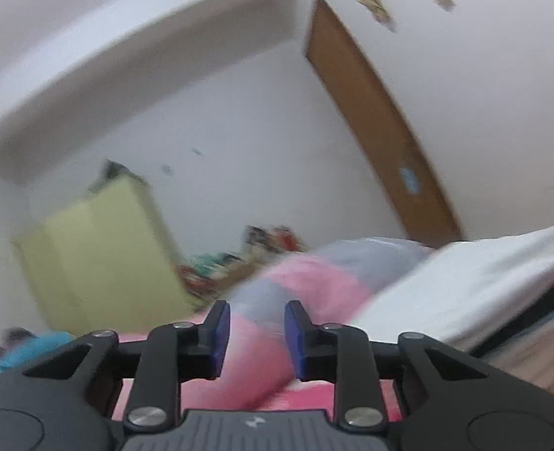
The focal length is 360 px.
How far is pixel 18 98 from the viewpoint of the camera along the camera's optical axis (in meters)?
1.932

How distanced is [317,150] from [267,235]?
2.594 feet

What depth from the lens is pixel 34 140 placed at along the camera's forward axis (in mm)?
2809

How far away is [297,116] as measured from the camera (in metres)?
2.901

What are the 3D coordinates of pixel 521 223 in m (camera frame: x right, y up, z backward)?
(1.104, 0.008, -1.384)

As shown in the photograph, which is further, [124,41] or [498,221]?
[124,41]

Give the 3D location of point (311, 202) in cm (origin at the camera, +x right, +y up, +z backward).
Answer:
(27.0, 17.9, -286.7)

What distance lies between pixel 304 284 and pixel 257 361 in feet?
0.829

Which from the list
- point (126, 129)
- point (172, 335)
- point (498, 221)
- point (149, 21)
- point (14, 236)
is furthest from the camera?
point (126, 129)

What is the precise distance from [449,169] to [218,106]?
189.9 centimetres

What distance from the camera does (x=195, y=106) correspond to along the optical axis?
9.460 feet

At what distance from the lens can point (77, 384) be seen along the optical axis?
0.194ft

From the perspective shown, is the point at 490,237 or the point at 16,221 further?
the point at 16,221

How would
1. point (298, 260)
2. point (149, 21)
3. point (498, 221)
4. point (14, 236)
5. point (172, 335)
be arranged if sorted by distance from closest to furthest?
point (172, 335) → point (298, 260) → point (498, 221) → point (149, 21) → point (14, 236)

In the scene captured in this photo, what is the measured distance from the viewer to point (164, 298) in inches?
93.22

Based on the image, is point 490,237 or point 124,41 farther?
point 124,41

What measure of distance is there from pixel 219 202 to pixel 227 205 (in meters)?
0.070

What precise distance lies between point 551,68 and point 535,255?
0.928m

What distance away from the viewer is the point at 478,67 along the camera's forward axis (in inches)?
46.69

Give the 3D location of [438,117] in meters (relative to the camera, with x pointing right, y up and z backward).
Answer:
(0.816, 0.534, -1.656)

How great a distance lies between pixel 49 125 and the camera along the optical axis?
9.170 feet

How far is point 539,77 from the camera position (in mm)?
914

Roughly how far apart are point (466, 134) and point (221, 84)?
6.823 feet
